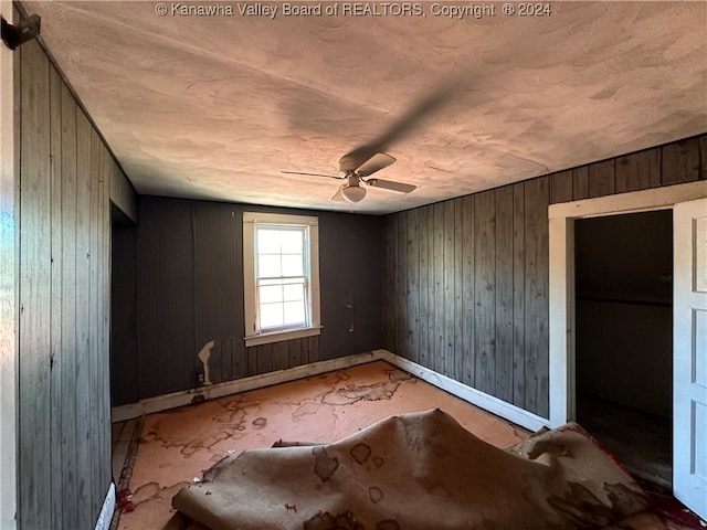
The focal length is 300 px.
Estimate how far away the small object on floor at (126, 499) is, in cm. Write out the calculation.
Edges: (125, 488), (125, 513)
Physical size ≈ 17.2 cm
Size in pixels = 513 - 488 = 25 px
Distance from the camera = focal length * physical size / size in pixels = 300 * 17.2 / 25 = 206.4 cm
